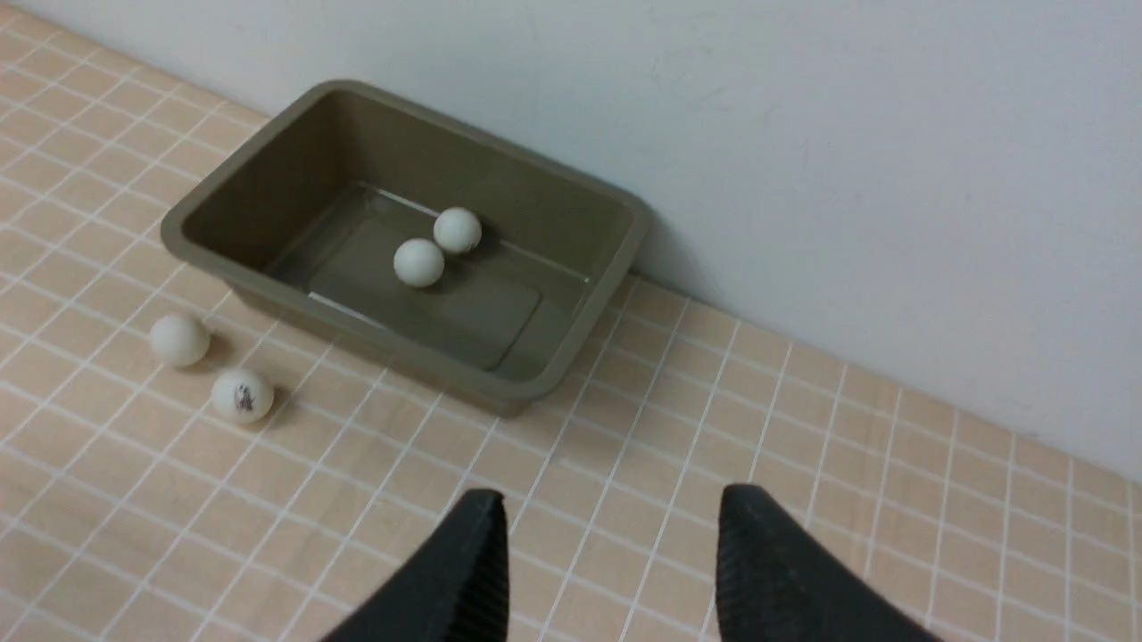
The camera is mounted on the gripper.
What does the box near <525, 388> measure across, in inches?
I'd put it at 12.0 in.

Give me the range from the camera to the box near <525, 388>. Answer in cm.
Close to 52.3 cm.

